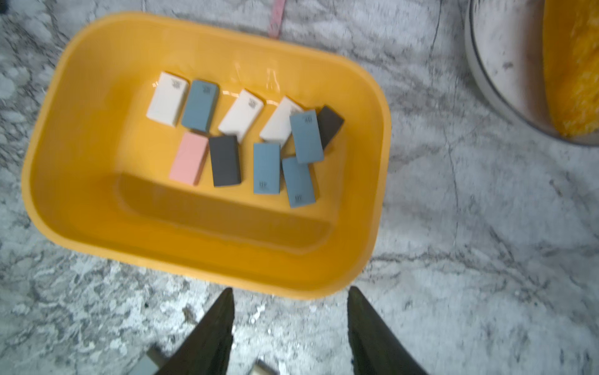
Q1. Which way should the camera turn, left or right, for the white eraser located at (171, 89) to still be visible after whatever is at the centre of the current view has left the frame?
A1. left

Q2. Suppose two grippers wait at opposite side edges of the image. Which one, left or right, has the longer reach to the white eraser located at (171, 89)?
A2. right

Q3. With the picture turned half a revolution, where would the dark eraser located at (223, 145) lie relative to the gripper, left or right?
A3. right

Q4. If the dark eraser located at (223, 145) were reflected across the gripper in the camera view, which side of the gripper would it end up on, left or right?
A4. right

